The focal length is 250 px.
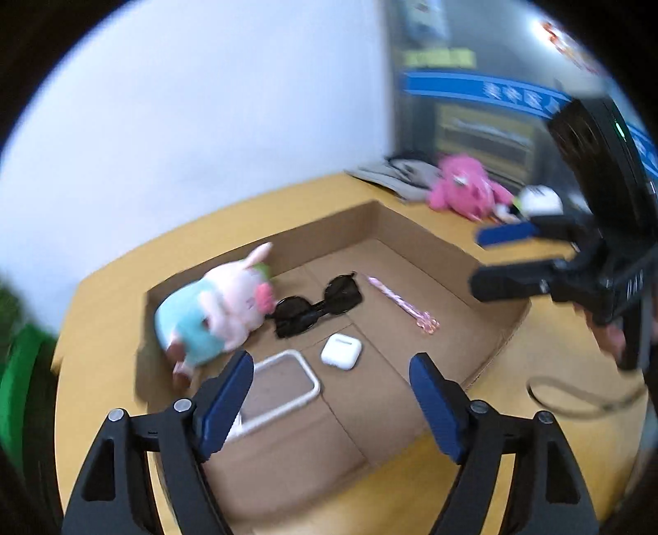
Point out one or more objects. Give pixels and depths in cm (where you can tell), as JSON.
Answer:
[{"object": "grey cloth", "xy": [395, 175], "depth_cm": 69.5}, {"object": "plush pig", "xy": [218, 305], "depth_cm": 25.7}, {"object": "clear phone case", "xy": [280, 385]}, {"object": "pink pen", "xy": [401, 304], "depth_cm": 33.6}, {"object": "shallow cardboard box", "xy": [444, 247], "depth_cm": 34.3}, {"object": "pink plush toy", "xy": [465, 187], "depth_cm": 48.5}]

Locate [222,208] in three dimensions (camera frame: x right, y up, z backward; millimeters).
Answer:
(-324, 224, -692)

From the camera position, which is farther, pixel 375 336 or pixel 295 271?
pixel 295 271

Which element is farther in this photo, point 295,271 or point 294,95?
point 294,95

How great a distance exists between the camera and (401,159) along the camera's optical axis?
0.78 meters

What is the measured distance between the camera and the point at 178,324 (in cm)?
22.4

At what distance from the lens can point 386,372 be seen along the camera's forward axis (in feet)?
0.86

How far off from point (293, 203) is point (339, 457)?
1.968ft

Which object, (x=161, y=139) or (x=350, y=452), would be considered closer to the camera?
(x=350, y=452)

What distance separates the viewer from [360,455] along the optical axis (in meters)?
0.19

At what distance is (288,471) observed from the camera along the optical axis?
0.18m

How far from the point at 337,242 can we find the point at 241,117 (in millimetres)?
493

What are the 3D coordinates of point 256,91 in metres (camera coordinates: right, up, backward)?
(-0.210, 0.544, -0.546)

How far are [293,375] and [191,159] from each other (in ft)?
2.08

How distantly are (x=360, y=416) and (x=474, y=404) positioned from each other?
0.609 ft

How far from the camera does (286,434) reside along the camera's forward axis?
0.21 meters

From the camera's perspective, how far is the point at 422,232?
372 mm

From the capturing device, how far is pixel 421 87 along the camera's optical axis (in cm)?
68.5
